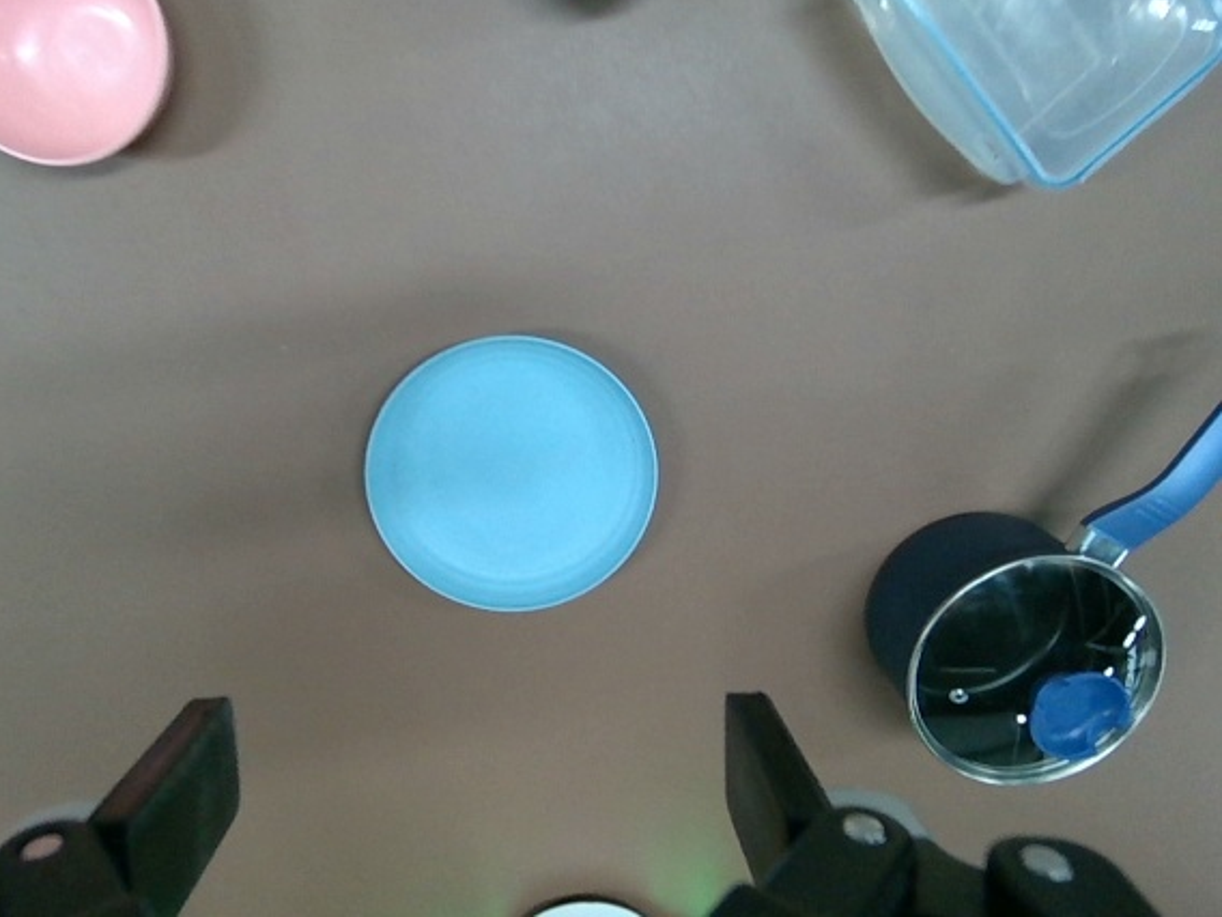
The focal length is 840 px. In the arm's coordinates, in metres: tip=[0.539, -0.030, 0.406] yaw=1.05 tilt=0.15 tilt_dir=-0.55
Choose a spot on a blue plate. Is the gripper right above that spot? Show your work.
Blue plate: at (513, 459)
Going straight down, the gripper lands at: (518, 330)
Gap right in the image ≈ -0.006 m
Gap up in the image ≈ -0.092 m
Image right, in the arm's axes = (cos(yaw), sin(yaw)) = (cos(1.05), sin(1.05)) = (0.498, 0.867)
Image up, in the arm's axes = (-sin(yaw), cos(yaw)) = (-0.867, 0.498)
Move = gap right × image right + gap up × image up = -0.006 × (0.498, 0.867) + (-0.092) × (-0.867, 0.498) = (0.077, -0.051) m
New position = tip + move = (0.539, -0.030) + (0.077, -0.051) = (0.616, -0.081) m
Distance to move = √(0.077² + (-0.051)²) = 0.092 m
Lined up (within 0.02 m)? 0.092 ≥ 0.02, so no
